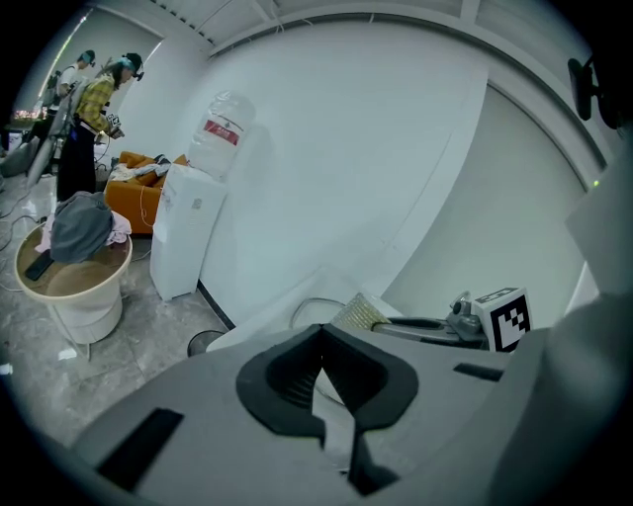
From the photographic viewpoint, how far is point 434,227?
605 millimetres

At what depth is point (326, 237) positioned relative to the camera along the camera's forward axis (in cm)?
62.3

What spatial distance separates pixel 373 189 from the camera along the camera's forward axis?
0.548m

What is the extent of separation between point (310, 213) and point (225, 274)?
67.5 centimetres

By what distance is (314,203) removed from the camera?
0.634 metres

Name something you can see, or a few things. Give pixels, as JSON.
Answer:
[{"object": "white water dispenser", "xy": [193, 232]}]

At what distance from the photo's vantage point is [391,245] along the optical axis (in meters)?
0.537

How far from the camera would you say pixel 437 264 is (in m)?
0.607

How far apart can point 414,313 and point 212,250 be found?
127.8cm

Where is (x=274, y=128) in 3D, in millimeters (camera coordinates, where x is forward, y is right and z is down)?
(693, -245, -702)

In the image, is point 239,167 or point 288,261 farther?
point 239,167

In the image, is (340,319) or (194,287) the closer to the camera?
(340,319)

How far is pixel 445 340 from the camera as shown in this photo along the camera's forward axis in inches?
4.57

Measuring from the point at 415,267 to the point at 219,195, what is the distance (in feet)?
3.718

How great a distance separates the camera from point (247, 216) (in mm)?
770

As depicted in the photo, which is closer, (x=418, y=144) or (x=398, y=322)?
(x=398, y=322)

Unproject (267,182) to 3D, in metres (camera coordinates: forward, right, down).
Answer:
(0.716, -0.260, -0.363)

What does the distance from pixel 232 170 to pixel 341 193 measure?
0.724 meters
